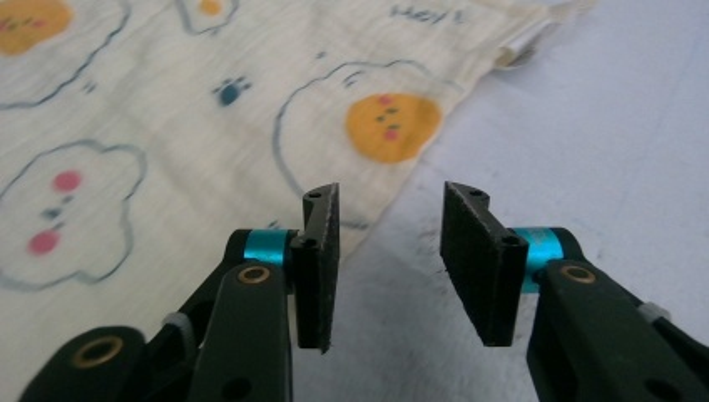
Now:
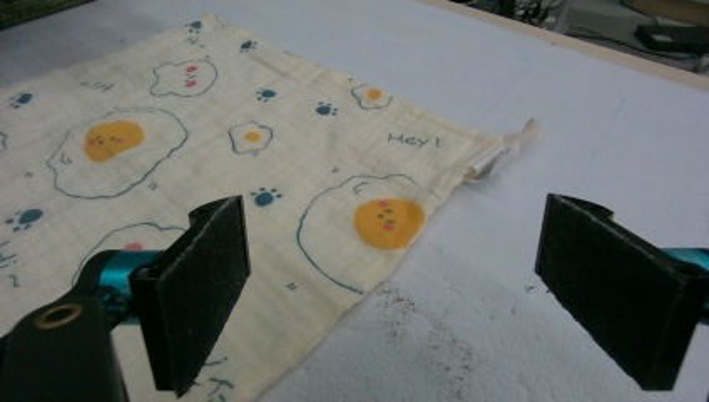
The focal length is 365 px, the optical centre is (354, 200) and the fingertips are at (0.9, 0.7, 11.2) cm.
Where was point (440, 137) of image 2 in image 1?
[461, 11]
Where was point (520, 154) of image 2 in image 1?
[574, 29]
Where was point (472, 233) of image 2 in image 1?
[506, 139]
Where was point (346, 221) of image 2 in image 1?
[336, 126]
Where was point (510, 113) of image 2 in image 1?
out of view
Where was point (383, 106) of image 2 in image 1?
out of view
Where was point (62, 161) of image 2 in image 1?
out of view
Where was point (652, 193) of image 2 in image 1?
out of view
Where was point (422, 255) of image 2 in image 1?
[439, 169]
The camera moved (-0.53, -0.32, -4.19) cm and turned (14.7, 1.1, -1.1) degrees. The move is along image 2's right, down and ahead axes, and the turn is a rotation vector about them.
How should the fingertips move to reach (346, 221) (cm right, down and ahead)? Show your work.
Same point in image 1: (336, 126)
Lens distortion: small
Corrected for the turn = (336, 126) rotated by (-14.7, -1.1, 1.1) degrees = (330, 220)
Shift in x = 330 - 346 = -16 px
Pixels from centre = 330 - 354 = -24 px
Depth = (focal length × move right - pixels from centre × move ahead) / shift = (365 × (-0.53) - (-24) × (-4.19)) / (-16) = (-193.45 - 100.56) / (-16) = -294.01 / (-16) = 18.4 cm
Right of the camera = (x - centre x) × depth / focal length = (346 - 354) × 18.4 / 365 = -0.4 cm
Down from the camera = (y - centre y) × depth / focal length = (221 - 200) × 18.4 / 365 = 1.1 cm
Offset = (right, down, depth) - fingertips = (-0.4, 1.1, 18.4) - (0.9, 0.7, 11.2) = (-1.3, 0.4, 7.2) cm
Between the fingers? no
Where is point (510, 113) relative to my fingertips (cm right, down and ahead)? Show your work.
Same point in image 1: out of view, so can't triangulate
Depth by eye ≈ 25.2 cm
Right of the camera ≈ 10.9 cm
Down from the camera ≈ -6.1 cm
Offset = (right, down, depth) - fingertips = (10.9, -6.1, 25.2) - (0.9, 0.7, 11.2) = (10.0, -6.8, 14.0) cm
Between the fingers? no
